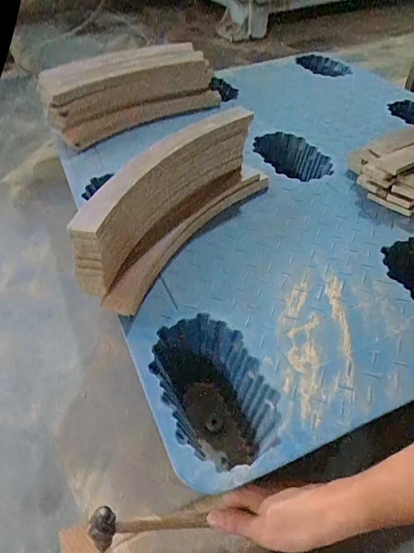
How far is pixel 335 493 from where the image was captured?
445 mm

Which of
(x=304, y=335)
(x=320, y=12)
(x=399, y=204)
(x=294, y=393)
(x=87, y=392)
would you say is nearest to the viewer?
(x=294, y=393)

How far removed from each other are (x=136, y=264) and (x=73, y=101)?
0.53 m

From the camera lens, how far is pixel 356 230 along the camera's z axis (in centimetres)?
76.5

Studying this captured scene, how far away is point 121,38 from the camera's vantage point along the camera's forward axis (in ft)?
6.23

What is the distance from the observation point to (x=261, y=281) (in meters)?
0.68

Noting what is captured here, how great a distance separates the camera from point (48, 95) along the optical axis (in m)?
1.03

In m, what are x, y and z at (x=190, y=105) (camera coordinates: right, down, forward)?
(-0.046, -0.486, 1.164)

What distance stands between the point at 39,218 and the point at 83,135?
0.24 m

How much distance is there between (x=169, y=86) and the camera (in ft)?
3.62

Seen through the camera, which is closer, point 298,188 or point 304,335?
point 304,335

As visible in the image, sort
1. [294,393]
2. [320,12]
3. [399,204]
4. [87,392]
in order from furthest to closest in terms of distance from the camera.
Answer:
1. [320,12]
2. [399,204]
3. [87,392]
4. [294,393]

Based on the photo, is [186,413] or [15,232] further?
[15,232]

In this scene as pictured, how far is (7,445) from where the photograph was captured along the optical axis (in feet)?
2.11

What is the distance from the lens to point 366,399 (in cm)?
52.7

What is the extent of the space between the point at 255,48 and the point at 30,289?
4.774 ft

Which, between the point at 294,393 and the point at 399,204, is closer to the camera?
the point at 294,393

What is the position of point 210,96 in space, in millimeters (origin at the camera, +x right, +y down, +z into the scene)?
(11, -508, 1157)

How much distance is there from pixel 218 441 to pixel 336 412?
0.647 feet

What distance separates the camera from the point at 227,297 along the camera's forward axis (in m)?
0.65

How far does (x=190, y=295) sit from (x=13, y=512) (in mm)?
397

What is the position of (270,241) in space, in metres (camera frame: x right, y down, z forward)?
(0.117, -0.064, 0.752)

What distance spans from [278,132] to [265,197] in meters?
0.27
